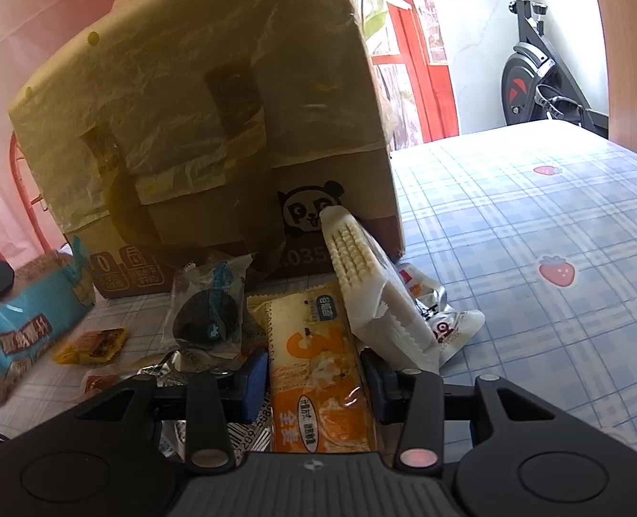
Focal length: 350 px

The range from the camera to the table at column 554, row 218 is 226 millimeters.
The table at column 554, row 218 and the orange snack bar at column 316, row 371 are 220 millimeters apart.
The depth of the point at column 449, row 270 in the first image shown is 217 millimeters.
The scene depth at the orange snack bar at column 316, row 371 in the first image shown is 121 millimeters.
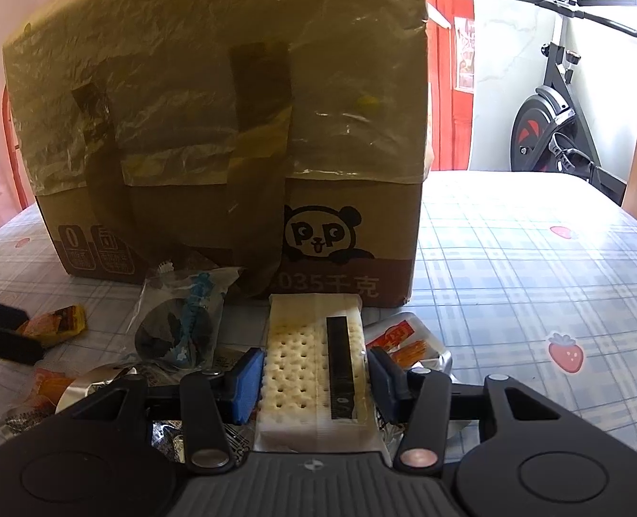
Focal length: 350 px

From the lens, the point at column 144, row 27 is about 140 millimeters away.
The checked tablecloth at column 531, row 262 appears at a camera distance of 241 millimeters.
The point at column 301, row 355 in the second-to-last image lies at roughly 128 millimeters from the camera.
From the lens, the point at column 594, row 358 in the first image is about 129 millimeters away.
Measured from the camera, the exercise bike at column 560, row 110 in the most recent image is 926 millimeters away.
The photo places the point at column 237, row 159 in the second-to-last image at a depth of 206 millimeters.
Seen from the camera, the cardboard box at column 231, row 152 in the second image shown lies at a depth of 174 millimeters.
